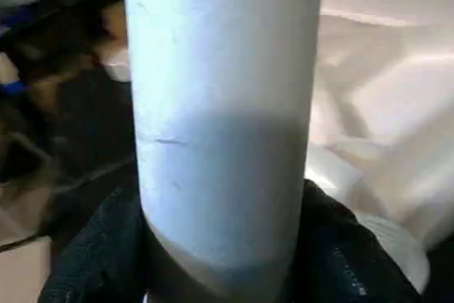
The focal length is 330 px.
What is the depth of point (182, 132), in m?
0.069
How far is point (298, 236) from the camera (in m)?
0.082
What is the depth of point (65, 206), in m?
0.408
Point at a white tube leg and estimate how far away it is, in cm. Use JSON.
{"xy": [222, 32], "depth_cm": 6.1}
